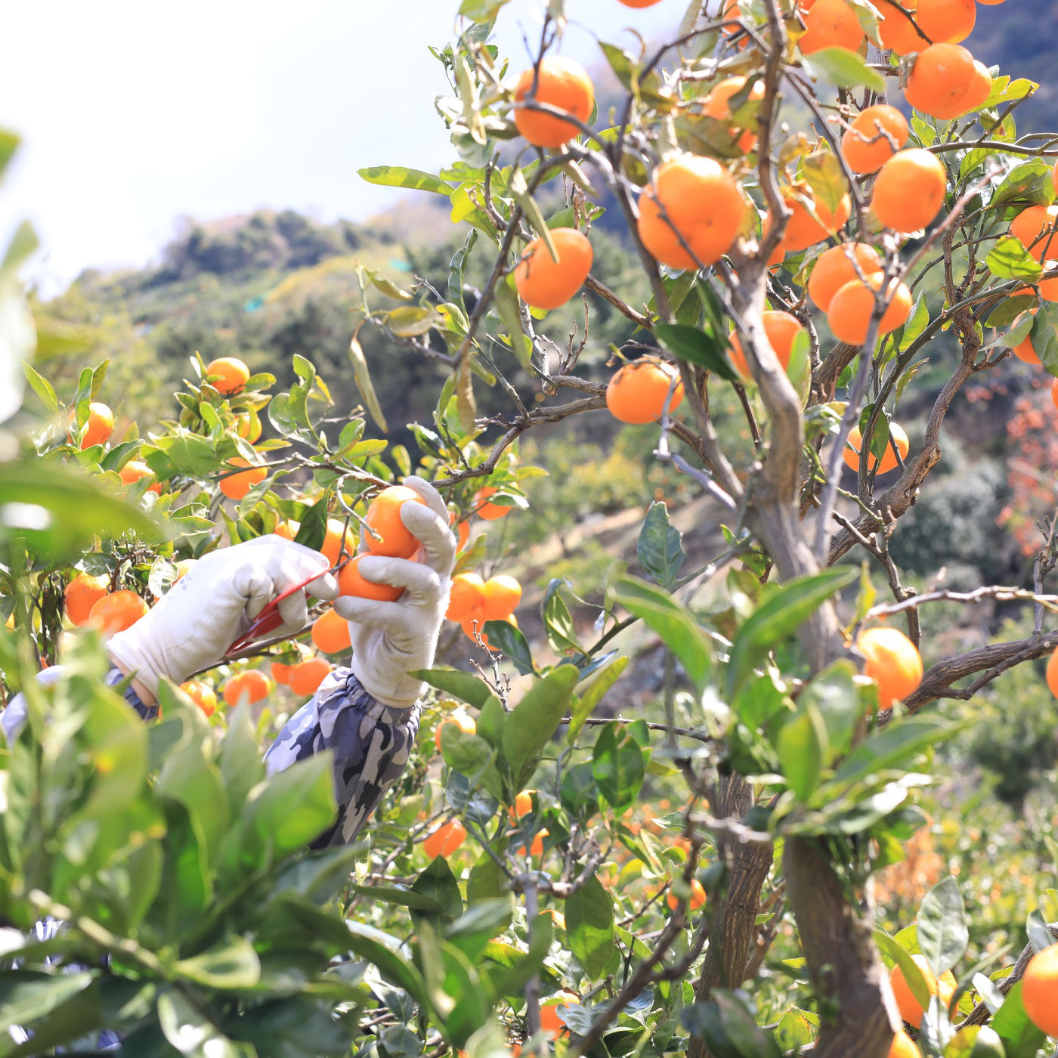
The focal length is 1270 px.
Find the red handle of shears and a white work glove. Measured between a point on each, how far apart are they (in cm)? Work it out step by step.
Red handle of shears: pixel (273, 614), depth ~ 96.3 cm
White work glove: pixel (219, 607), depth ~ 93.7 cm
Gap across the image ~ 3.5 cm
Depth gap = 96.3 - 93.7 = 2.6 cm
Total distance = sqrt(gap across the image**2 + depth gap**2) = sqrt(3.5**2 + 2.6**2) = 4.4 cm
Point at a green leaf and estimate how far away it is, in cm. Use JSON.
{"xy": [781, 619], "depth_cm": 64.0}
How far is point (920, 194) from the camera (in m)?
0.736
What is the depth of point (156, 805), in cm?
61.3
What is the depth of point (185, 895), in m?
0.624
